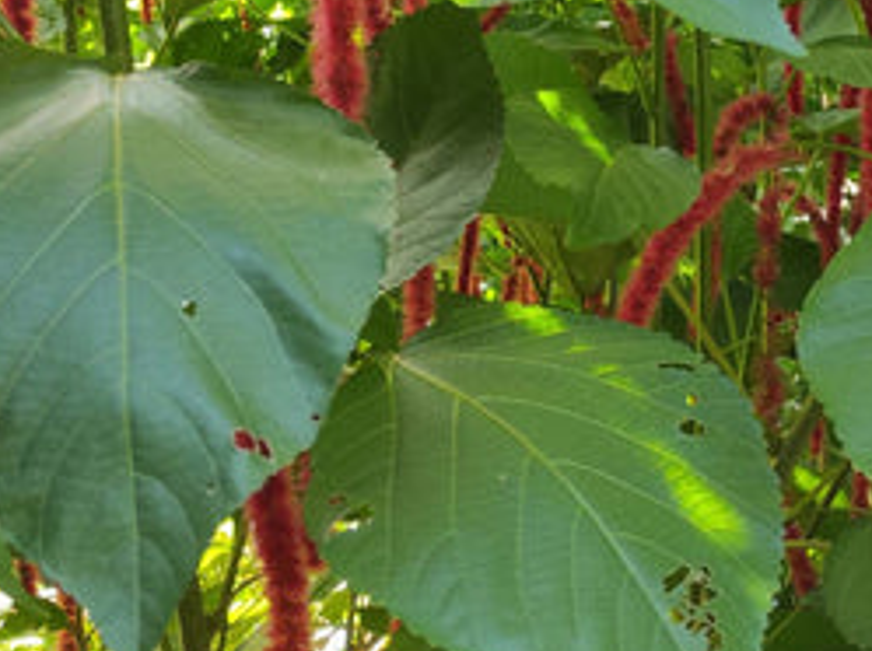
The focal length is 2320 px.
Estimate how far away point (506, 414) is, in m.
0.720
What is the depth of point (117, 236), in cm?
60.9
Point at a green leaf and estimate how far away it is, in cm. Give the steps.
Position in the image: (127, 295)
Edge pixels: (57, 64), (183, 589)
Size in the image = √((183 - 57)² + (589 - 64)²) = 540 px
Physical size ≈ 14.1 cm
Distance from the camera = focal length × physical size / size in the image = 2320 × 14.1 / 540 = 60.6 cm
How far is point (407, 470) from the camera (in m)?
0.709
